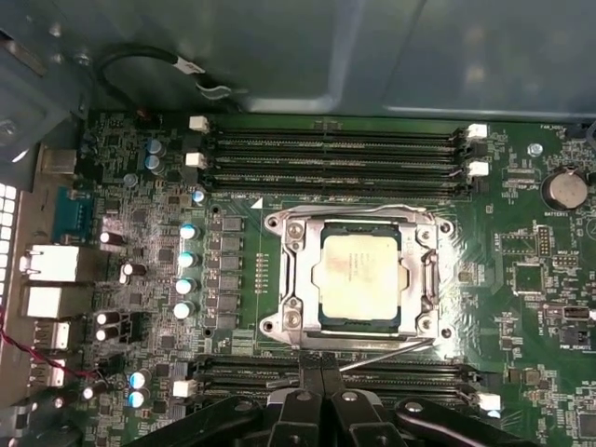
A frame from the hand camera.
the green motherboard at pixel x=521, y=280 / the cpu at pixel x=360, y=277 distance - 8.9cm
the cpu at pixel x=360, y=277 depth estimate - 19.1cm
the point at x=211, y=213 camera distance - 20.5cm
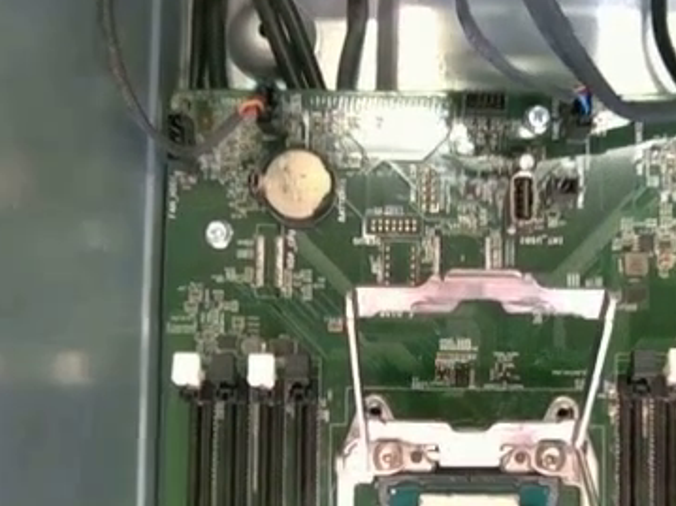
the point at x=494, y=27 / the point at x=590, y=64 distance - 6.5cm
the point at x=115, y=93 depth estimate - 20.9cm
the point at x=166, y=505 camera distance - 21.8cm
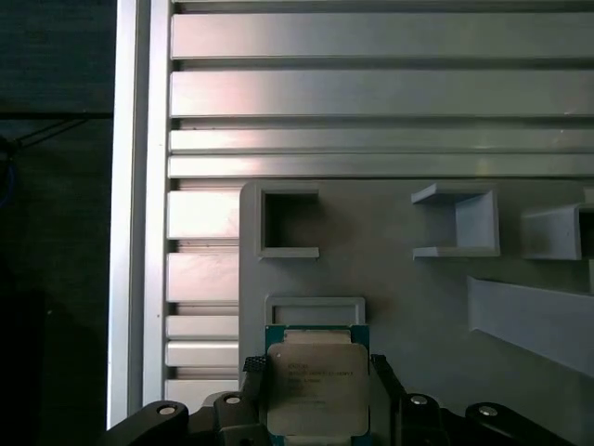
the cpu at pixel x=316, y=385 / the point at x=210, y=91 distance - 19.0cm
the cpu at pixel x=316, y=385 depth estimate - 15.1cm
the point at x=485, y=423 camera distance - 10.4cm
